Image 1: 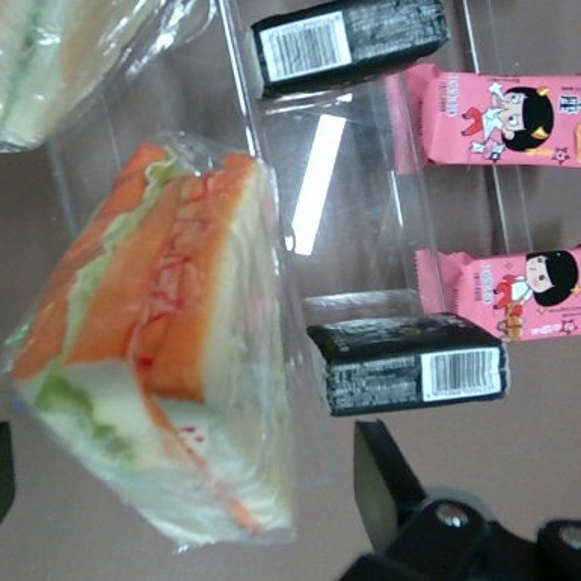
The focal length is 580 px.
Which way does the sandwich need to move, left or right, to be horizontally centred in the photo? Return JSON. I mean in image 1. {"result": "right"}
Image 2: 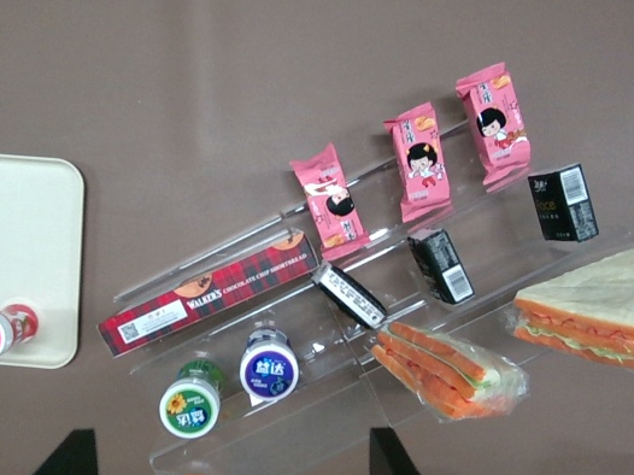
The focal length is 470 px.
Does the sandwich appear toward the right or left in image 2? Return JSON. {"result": "right"}
